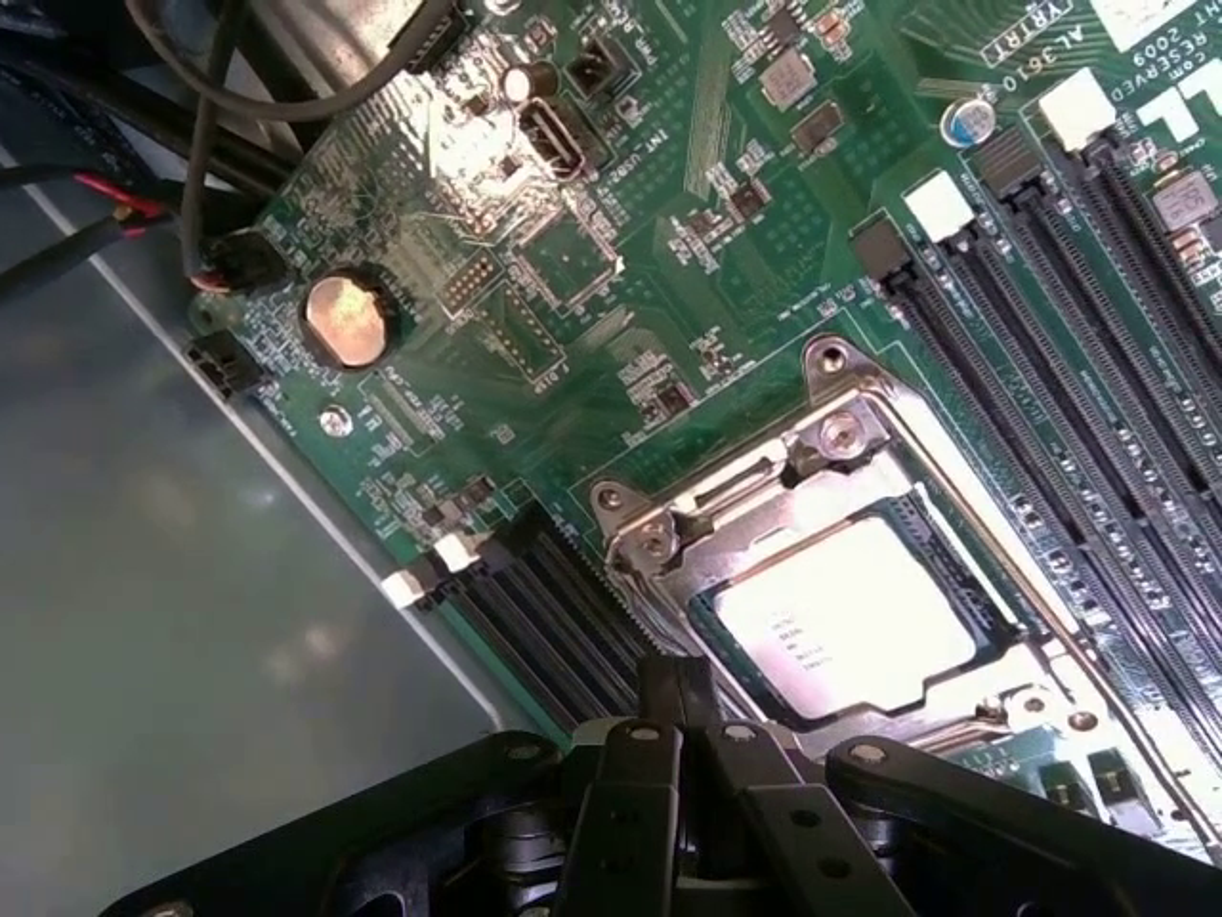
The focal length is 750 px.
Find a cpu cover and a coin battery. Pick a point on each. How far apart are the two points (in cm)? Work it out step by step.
Cpu cover: at (755, 493), depth: about 15.0 cm
Coin battery: at (348, 318), depth: about 16.2 cm
Gap in the image plane: about 9.3 cm
Depth gap = 16.2 - 15.0 = 1.2 cm
Total distance = sqrt(gap in the image plane^2 + depth gap^2) = sqrt(9.3^2 + 1.2^2) = 9.4 cm
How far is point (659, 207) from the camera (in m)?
0.138
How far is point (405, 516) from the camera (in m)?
0.187
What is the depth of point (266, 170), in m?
0.168
